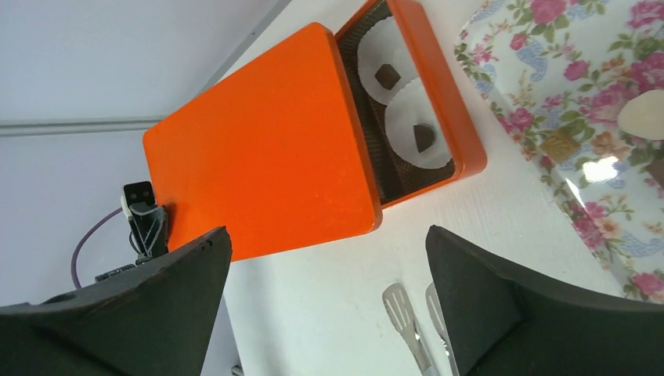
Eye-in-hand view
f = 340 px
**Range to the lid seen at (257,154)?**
about 0.344 meters

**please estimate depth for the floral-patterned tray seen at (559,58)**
about 0.275 meters

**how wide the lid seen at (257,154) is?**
about 0.190 meters

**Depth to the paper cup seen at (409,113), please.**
about 0.370 meters

